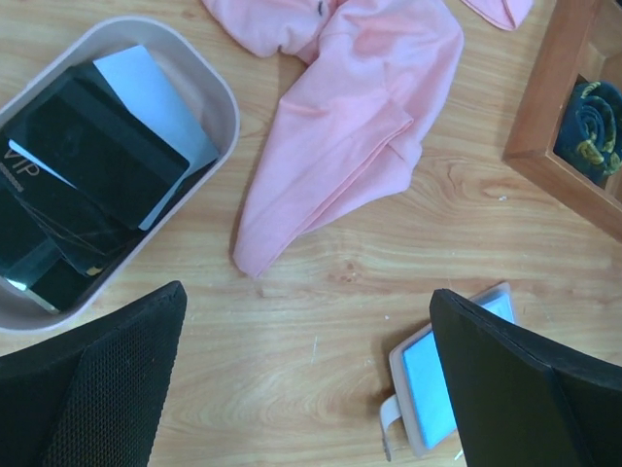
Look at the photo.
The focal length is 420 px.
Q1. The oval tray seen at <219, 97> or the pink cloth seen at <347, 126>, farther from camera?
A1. the pink cloth

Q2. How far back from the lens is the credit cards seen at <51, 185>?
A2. 0.233 m

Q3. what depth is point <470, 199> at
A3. 0.393 m

